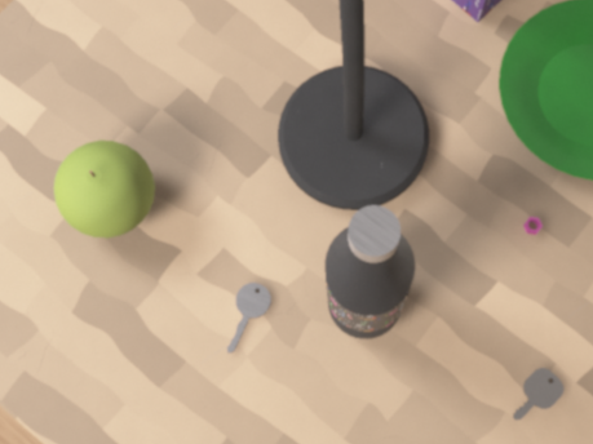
Distance of the bottle at column 368, row 274 relative to the key at column 249, row 307? Answer: Somewhere around 0.201m.
Distance of the surface at column 116, row 180 relative to the surface at column 357, row 0? Answer: Somewhere around 0.249m.
Distance of the surface at column 544, row 115 relative to the surface at column 333, row 205? Answer: Somewhere around 0.195m.
